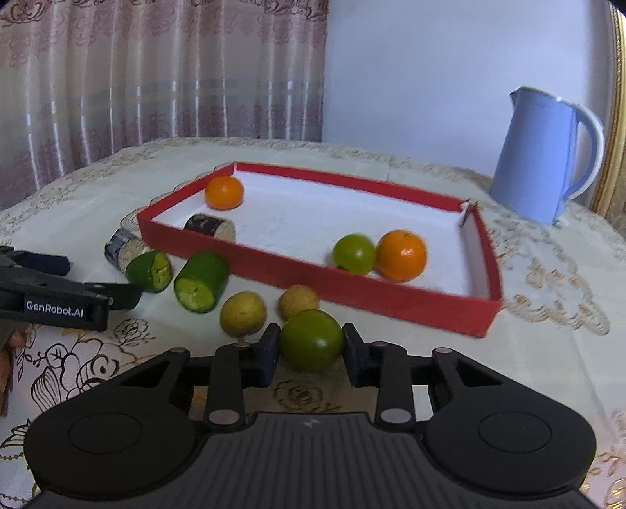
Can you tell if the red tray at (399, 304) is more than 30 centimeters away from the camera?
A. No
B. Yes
A.

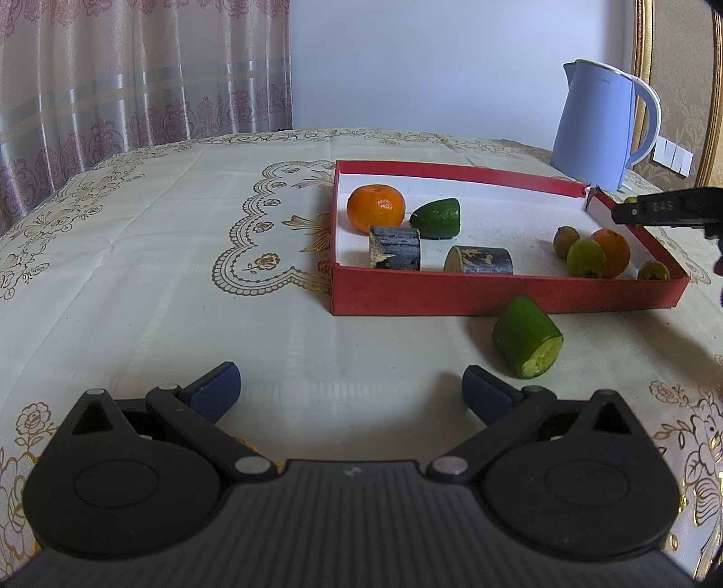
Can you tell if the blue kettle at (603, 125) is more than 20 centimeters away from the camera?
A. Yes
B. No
A.

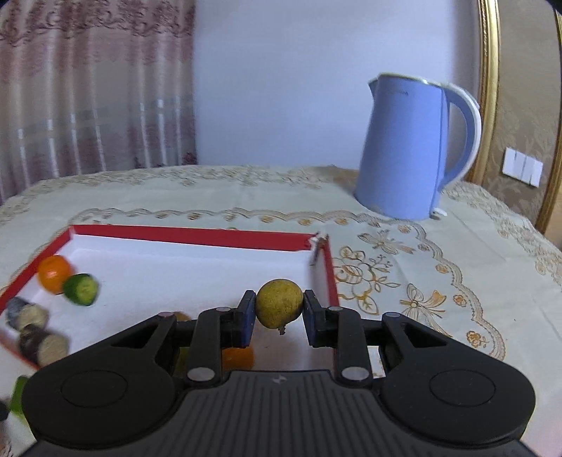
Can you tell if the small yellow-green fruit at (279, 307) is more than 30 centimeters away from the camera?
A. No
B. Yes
A.

